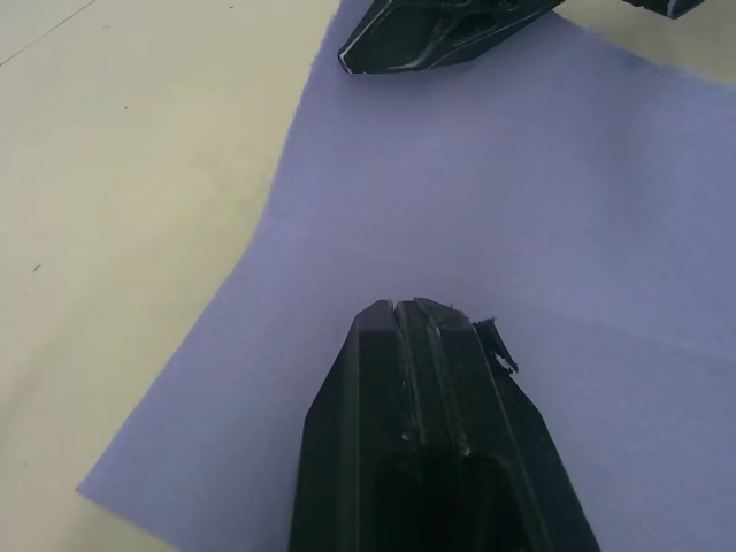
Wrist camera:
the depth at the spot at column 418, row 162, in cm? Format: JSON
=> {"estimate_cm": 11.5}
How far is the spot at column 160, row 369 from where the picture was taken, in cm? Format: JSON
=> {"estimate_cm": 9.2}
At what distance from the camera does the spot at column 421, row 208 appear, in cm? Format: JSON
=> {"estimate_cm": 11.0}
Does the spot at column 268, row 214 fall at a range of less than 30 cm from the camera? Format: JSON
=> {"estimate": true}
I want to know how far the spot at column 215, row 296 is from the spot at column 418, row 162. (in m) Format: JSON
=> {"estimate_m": 0.059}
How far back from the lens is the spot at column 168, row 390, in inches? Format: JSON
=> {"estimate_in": 3.5}
